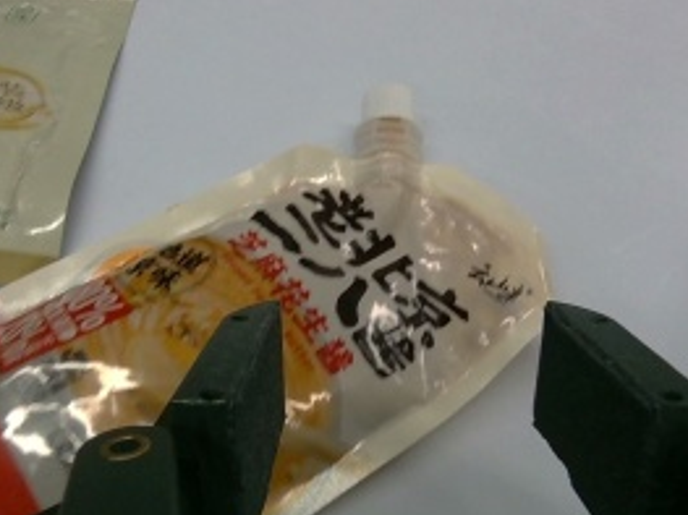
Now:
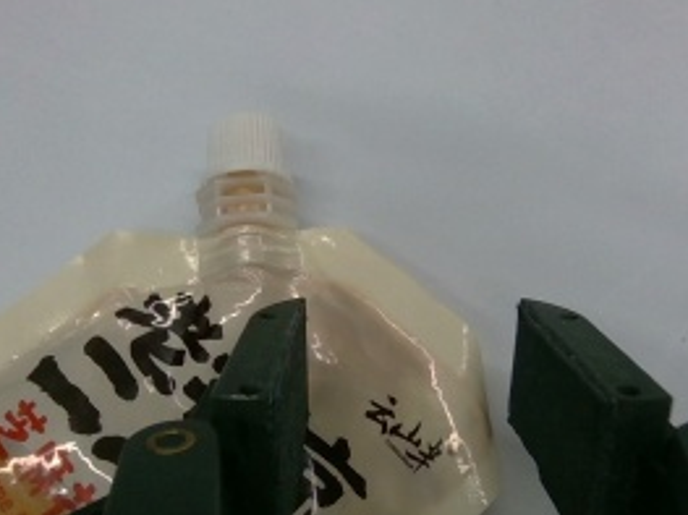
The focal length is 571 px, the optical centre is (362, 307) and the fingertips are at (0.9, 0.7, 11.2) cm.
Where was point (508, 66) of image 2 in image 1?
[563, 90]
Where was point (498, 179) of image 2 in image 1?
[553, 157]
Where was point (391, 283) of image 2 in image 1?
[484, 203]
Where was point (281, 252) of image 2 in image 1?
[412, 175]
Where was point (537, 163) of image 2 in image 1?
[579, 153]
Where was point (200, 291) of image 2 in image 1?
[355, 191]
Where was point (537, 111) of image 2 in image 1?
[581, 121]
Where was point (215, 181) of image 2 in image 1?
[373, 122]
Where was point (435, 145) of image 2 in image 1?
[512, 129]
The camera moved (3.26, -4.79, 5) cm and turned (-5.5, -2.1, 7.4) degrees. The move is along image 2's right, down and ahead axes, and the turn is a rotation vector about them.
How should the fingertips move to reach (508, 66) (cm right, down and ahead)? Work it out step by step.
In image 1: (563, 90)
Lens distortion: small
Corrected for the turn = (563, 90) rotated by (5.5, 2.1, -7.4) degrees = (561, -6)
Parallax in y = -6 − 66 = -72 px
Pixels from centre = -6 − 307 = -313 px
Depth = (focal length × move down − pixels from centre × move ahead) / parallax = (571 × (-4.79) − (-313) × 5) / (-72) = (-2735.09 − (-1565)) / (-72) = -1170.09 / (-72) = 16.3 cm
Right of the camera = (x − centre x) × depth / focal length = (508 − 362) × 16.3 / 571 = 4.2 cm
Down from the camera = (y − centre y) × depth / focal length = (66 − 307) × 16.3 / 571 = -6.9 cm
Offset = (right, down, depth) − fingertips = (4.2, -6.9, 16.3) − (0.9, 0.7, 11.2) = (3.3, -7.6, 5.1) cm
Between the fingers? no
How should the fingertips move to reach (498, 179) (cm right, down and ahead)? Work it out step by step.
In image 1: (553, 157)
Lens distortion: small
Corrected for the turn = (553, 157) rotated by (5.5, 2.1, -7.4) degrees = (558, 68)
Parallax in y = 68 − 179 = -111 px
Pixels from centre = 68 − 307 = -239 px
Depth = (focal length × move down − pixels from centre × move ahead) / parallax = (571 × (-4.79) − (-239) × 5) / (-111) = (-2735.09 − (-1195)) / (-111) = -1540.09 / (-111) = 13.9 cm
Right of the camera = (x − centre x) × depth / focal length = (498 − 362) × 13.9 / 571 = 3.3 cm
Down from the camera = (y − centre y) × depth / focal length = (179 − 307) × 13.9 / 571 = -3.1 cm
Offset = (right, down, depth) − fingertips = (3.3, -3.1, 13.9) − (0.9, 0.7, 11.2) = (2.4, -3.8, 2.7) cm
Between the fingers? no
